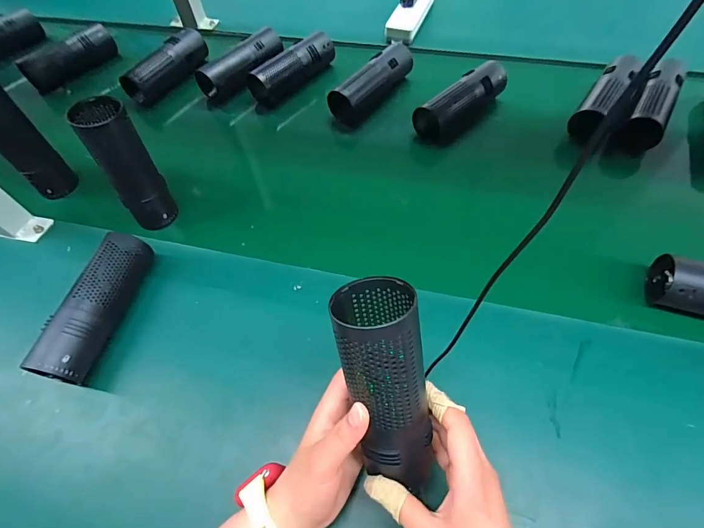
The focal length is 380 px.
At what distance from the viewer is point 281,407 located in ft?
1.308

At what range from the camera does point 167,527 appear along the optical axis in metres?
0.338

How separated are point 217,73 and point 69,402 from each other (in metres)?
0.537

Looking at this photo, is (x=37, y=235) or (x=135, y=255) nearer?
(x=135, y=255)

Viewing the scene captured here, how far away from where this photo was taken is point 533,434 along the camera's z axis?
35.5 centimetres

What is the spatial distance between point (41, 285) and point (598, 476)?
628mm

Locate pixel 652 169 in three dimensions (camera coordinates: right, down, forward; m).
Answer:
(0.460, -0.145, 0.579)

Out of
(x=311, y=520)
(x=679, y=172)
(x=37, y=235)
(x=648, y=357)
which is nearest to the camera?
(x=311, y=520)

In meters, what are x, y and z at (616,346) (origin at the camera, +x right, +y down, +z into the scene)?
(0.273, 0.085, 0.391)

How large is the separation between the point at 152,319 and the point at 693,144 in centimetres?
84.9

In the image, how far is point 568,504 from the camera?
0.326 metres

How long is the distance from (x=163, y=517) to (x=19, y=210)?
43.2cm

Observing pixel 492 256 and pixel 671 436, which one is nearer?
pixel 671 436

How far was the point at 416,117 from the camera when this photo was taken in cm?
59.0

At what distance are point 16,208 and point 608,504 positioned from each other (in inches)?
29.00

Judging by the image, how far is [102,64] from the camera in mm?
768

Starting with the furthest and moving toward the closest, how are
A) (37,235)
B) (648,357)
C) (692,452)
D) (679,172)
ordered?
(679,172)
(37,235)
(648,357)
(692,452)

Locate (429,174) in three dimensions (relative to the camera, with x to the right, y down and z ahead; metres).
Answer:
(0.133, -0.153, 0.652)

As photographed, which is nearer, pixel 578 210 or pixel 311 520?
pixel 311 520

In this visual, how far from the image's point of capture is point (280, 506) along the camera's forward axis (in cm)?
26.7

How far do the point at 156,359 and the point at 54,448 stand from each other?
0.114 metres

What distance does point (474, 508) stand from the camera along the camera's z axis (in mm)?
239

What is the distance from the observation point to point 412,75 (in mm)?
700
